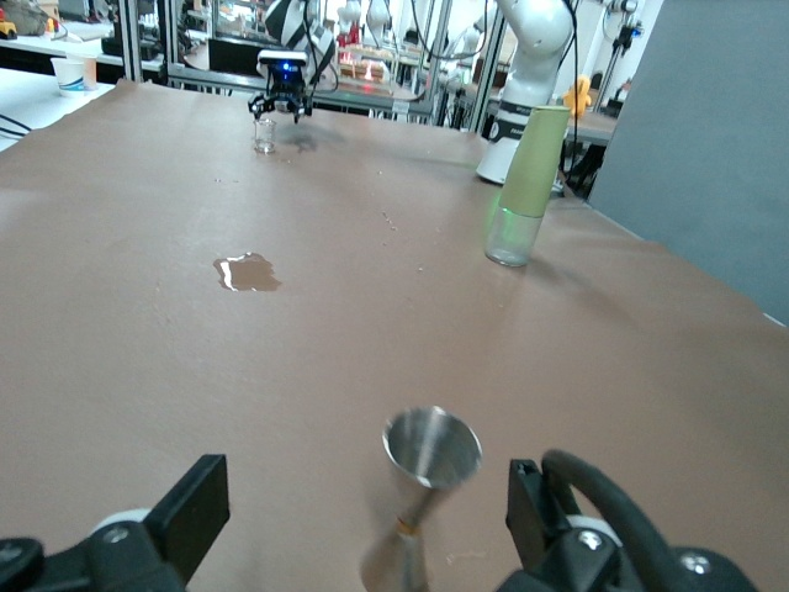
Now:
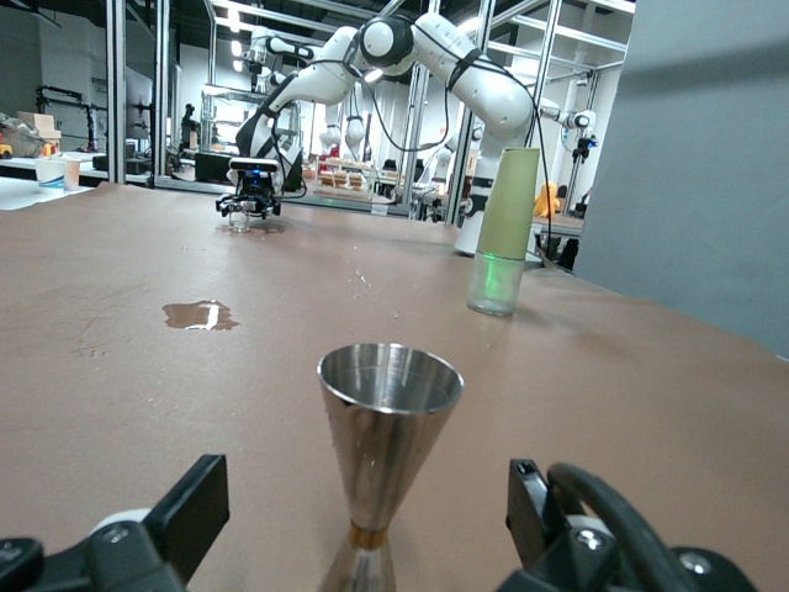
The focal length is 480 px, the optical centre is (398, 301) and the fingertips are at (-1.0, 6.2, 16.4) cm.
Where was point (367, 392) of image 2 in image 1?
[413, 463]
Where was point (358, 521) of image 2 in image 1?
[403, 518]
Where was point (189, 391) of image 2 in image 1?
[253, 363]
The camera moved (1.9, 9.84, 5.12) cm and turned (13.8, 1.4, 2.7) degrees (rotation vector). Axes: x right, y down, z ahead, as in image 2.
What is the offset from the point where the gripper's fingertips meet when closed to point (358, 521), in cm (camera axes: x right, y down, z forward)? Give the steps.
Match in image 1: (403, 518)
Lens distortion: small
With the camera's turn undone = (403, 518) rotated by (-13.8, -1.4, -2.7) degrees = (406, 677)
Disparity in y = 677 − 521 = 156 px
Pixels from centre = 677 − 301 = 376 px
Depth = (focal length × move down − pixels from centre × move ahead) ÷ disparity = (480 × 9.84 − 376 × 5.12) ÷ 156 = (4723.2 − 1925.12) ÷ 156 = 2798.08 ÷ 156 = 17.9 cm
Right of the camera = (x − centre x) × depth ÷ focal length = (358 − 398) × 17.9 ÷ 480 = -1.5 cm
Down from the camera = (y − centre y) × depth ÷ focal length = (521 − 301) × 17.9 ÷ 480 = 8.2 cm
Offset = (right, down, depth) − fingertips = (-1.5, 8.2, 17.9) − (-1.0, 6.2, 16.4) = (-0.5, 2.0, 1.5) cm
Would the fingertips close on that exact spot? no
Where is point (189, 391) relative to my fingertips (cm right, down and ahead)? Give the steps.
Match in image 1: (253, 363)
Lens distortion: small
With the camera's turn undone = (253, 363) rotated by (-13.8, -1.4, -2.7) degrees = (236, 496)
Disparity in y = 496 − 391 = 105 px
Pixels from centre = 496 − 301 = 195 px
Depth = (focal length × move down − pixels from centre × move ahead) ÷ disparity = (480 × 9.84 − 195 × 5.12) ÷ 105 = (4723.2 − 998.4) ÷ 105 = 3724.8 ÷ 105 = 35.5 cm
Right of the camera ≈ -15.6 cm
Down from the camera ≈ 6.7 cm
Offset = (right, down, depth) − fingertips = (-15.6, 6.7, 35.5) − (-1.0, 6.2, 16.4) = (-14.6, 0.5, 19.1) cm
Would the fingertips close on that exact spot? no
